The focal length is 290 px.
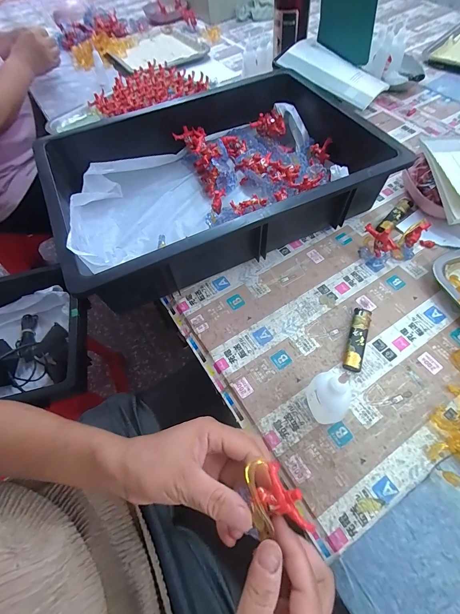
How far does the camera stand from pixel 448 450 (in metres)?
0.285

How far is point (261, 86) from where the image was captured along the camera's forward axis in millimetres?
529

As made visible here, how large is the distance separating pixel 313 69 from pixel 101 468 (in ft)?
2.350

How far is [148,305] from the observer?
1.171 m

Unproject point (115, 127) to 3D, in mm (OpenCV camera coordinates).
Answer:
(-186, -292, 478)

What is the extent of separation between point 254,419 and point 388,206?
382 mm

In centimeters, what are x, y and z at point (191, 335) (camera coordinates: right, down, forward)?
(-4.8, 3.6, 37.2)

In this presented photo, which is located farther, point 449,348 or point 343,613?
point 343,613

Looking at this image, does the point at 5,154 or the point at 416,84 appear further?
the point at 5,154

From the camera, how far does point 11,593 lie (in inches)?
7.35

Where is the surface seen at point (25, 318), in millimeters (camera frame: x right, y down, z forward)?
(-485, 27, 697)

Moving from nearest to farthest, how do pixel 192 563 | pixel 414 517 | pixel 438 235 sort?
pixel 414 517
pixel 192 563
pixel 438 235

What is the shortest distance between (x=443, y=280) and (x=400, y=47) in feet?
1.882

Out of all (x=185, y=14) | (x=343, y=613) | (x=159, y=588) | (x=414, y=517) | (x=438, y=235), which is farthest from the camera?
(x=185, y=14)

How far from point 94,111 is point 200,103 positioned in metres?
0.307

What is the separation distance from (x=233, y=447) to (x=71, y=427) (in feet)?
0.516

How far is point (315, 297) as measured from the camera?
15.09 inches

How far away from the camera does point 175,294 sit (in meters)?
0.394

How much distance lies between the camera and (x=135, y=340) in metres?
1.157

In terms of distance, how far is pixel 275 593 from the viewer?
196 millimetres

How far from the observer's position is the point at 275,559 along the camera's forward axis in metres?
0.204

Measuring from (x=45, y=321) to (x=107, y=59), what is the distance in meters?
0.810

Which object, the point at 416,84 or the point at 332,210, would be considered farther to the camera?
the point at 416,84
